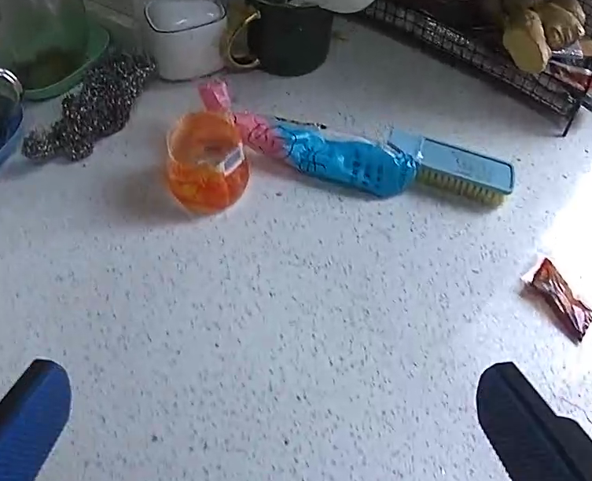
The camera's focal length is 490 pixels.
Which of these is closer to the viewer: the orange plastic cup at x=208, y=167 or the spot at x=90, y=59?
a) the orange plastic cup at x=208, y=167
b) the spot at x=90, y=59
a) the orange plastic cup at x=208, y=167
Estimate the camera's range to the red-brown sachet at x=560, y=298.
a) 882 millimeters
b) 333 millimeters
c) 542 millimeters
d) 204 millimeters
b) 333 millimeters
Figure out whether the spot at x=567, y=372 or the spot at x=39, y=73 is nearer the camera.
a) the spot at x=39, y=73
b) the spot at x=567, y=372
b) the spot at x=567, y=372
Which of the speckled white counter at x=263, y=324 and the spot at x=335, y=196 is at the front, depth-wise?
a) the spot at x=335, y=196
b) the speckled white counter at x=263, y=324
b) the speckled white counter at x=263, y=324
